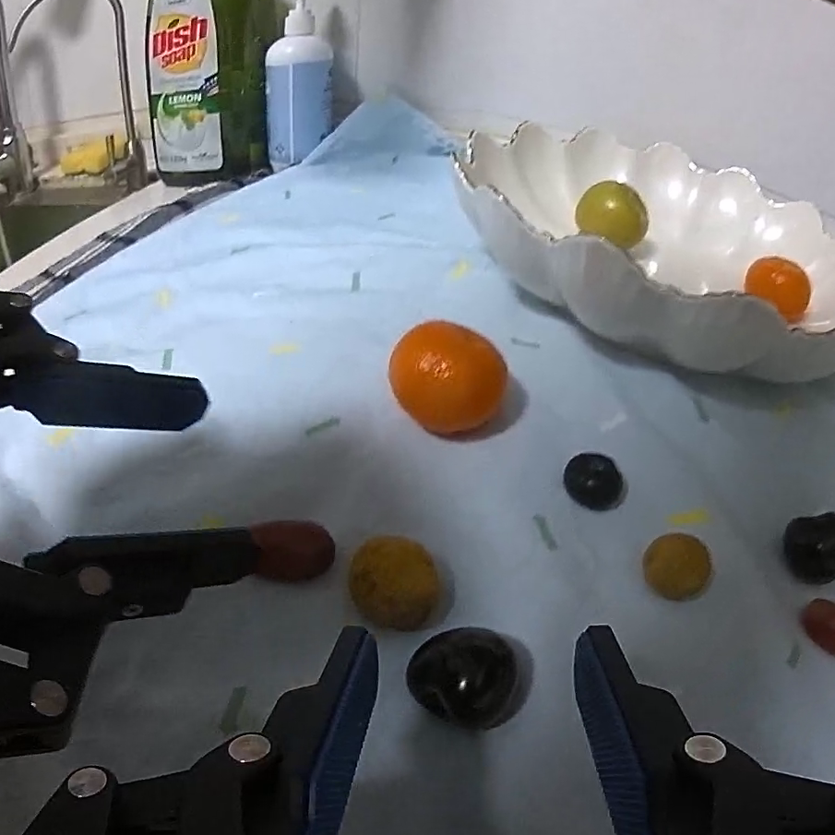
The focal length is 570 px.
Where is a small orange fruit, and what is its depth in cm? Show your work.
Pixel: (449, 378)
Opposite edges: (405, 334), (490, 419)
Span in the image = sqrt((490 - 405)**2 + (419 - 334)**2) = 120 px
Actual span ~ 4.6 cm
Distance = focal length * actual span / span in the image = 570 * 4.6 / 120 = 21.9 cm
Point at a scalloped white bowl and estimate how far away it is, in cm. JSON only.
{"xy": [670, 299], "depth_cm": 20.7}
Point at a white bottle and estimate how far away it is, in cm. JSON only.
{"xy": [301, 95], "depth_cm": 38.4}
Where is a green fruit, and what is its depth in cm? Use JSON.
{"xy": [608, 211], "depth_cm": 31.6}
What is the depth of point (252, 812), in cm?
6.6
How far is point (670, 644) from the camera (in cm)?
16.5
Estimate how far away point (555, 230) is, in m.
0.354
